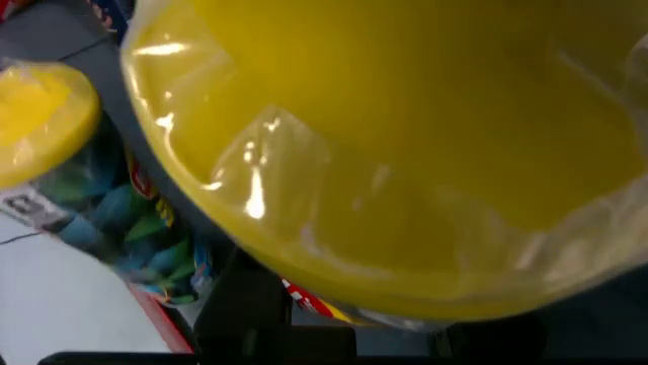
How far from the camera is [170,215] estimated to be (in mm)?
218

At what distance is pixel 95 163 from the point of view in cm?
14.2

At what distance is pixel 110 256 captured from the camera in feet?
0.615

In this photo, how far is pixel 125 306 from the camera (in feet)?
1.072

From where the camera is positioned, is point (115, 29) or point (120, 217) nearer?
point (120, 217)

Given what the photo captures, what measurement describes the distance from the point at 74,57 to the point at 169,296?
0.452m

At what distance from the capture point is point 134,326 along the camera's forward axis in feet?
1.030

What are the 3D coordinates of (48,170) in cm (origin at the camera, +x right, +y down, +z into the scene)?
(-10.2, -0.5, 12.3)

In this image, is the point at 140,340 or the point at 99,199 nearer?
the point at 99,199

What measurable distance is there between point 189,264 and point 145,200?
8.4 centimetres

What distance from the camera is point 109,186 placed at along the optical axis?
0.156 meters

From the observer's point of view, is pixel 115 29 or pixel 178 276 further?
pixel 115 29

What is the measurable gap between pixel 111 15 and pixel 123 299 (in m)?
0.367

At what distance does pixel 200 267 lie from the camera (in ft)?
0.891

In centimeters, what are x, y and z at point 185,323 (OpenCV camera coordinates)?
(-11.9, 12.1, 28.6)

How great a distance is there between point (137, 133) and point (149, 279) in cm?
25.0

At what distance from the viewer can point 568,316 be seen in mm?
284
